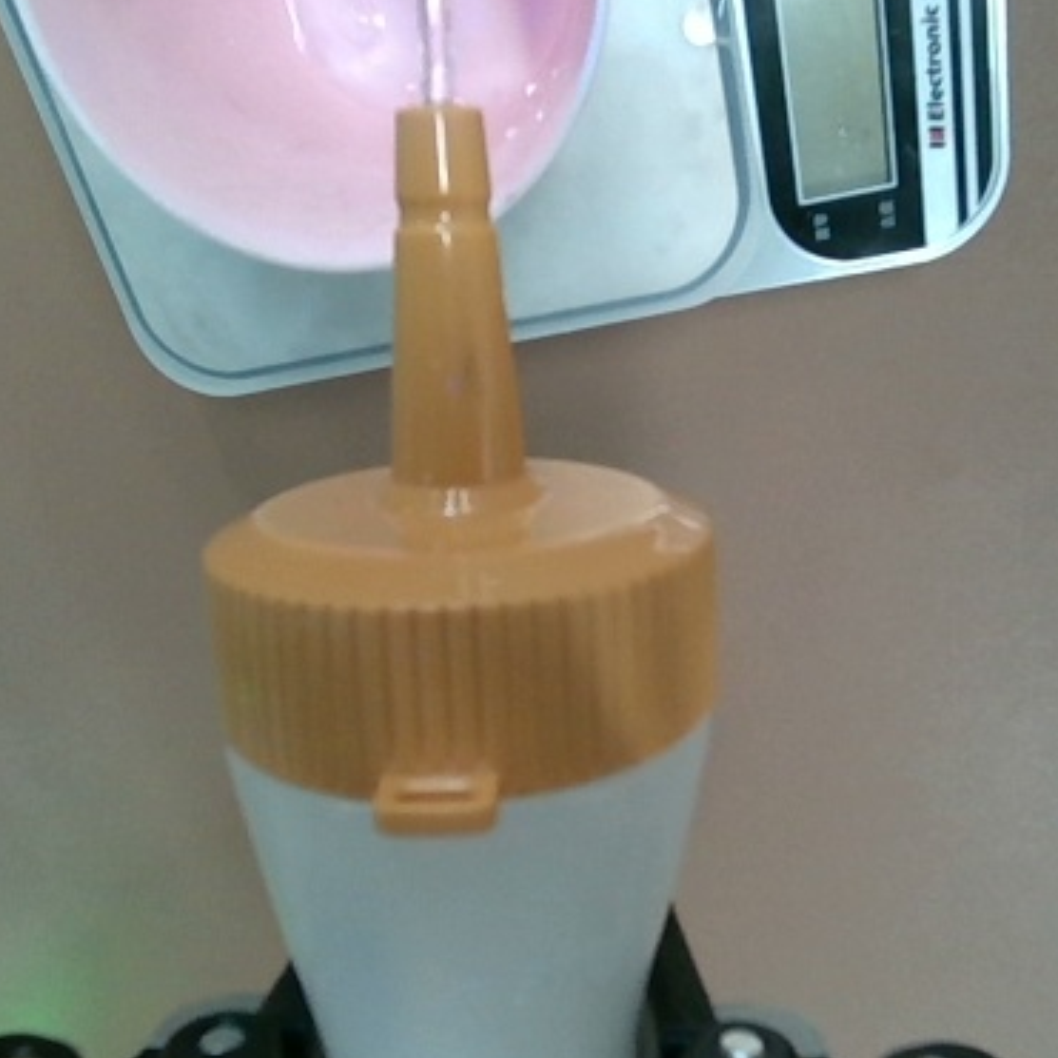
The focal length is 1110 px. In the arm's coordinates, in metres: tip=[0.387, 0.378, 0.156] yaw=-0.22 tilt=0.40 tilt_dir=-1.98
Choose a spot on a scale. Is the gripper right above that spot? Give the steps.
Scale: at (794, 112)
Spot straight below the gripper: (573, 545)
Error right in the picture ≈ 0.047 m
Error up in the picture ≈ 0.099 m
Picture right, in the arm's axes = (cos(yaw), sin(yaw)) = (cos(-0.22), sin(-0.22)) = (0.976, -0.218)
Picture up, in the arm's axes = (-sin(yaw), cos(yaw)) = (0.218, 0.976)
Move = error right × picture right + error up × picture up = 0.047 × (0.976, -0.218) + 0.099 × (0.218, 0.976) = (0.067, 0.086) m
New position = tip + move = (0.387, 0.378) + (0.067, 0.086) = (0.454, 0.464) m
Distance to move = √(0.067² + 0.086²) = 0.109 m
Lined up (within 0.02 m)? 0.109 ≥ 0.02, so no
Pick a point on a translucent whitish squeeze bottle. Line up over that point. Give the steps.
Translucent whitish squeeze bottle: at (466, 631)
Spot straight below the gripper: (573, 545)
Error right in the picture ≈ 0.006 m (measured in the arm's xy plane; from this camera angle, the point appears left of the landing spot)
Error up in the picture ≈ 0.085 m (measured in the arm's xy plane; from this camera angle, the point appears below the landing spot)
Picture right, in the arm's axes = (cos(yaw), sin(yaw)) = (cos(-0.22), sin(-0.22)) = (0.976, -0.218)
Picture up, in the arm's axes = (-sin(yaw), cos(yaw)) = (0.218, 0.976)
Move = error right × picture right + error up × picture up = 0.006 × (0.976, -0.218) + 0.085 × (0.218, 0.976) = (0.024, 0.082) m
New position = tip + move = (0.387, 0.378) + (0.024, 0.082) = (0.411, 0.460) m
Distance to move = √(0.024² + 0.082²) = 0.085 m
Lined up to begin with (within 0.02 m)? 0.085 ≥ 0.02, so no
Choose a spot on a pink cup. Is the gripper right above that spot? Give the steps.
Pink cup: at (218, 12)
Spot straight below the gripper: (573, 545)
Error right in the picture ≈ -0.053 m
Error up in the picture ≈ 0.121 m
Picture right, in the arm's axes = (cos(yaw), sin(yaw)) = (cos(-0.22), sin(-0.22)) = (0.976, -0.218)
Picture up, in the arm's axes = (-sin(yaw), cos(yaw)) = (0.218, 0.976)
Move = error right × picture right + error up × picture up = -0.053 × (0.976, -0.218) + 0.121 × (0.218, 0.976) = (-0.025, 0.130) m
New position = tip + move = (0.387, 0.378) + (-0.025, 0.130) = (0.362, 0.508) m
Distance to move = √((-0.025)² + 0.130²) = 0.132 m
Lined up (within 0.02 m)? 0.132 ≥ 0.02, so no
